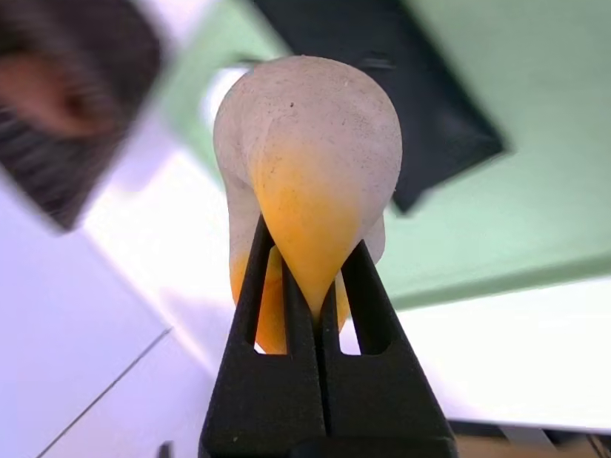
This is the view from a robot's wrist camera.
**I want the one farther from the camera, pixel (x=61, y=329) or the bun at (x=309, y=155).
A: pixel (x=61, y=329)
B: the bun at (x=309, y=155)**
A

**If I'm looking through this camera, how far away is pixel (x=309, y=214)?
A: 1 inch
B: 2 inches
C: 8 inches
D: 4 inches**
D

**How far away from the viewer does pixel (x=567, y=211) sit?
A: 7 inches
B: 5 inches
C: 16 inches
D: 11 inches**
D

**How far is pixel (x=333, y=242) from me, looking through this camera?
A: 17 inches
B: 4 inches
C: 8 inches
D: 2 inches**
B

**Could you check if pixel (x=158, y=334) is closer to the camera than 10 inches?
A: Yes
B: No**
B

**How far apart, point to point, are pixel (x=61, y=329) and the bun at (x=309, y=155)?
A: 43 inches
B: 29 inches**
B

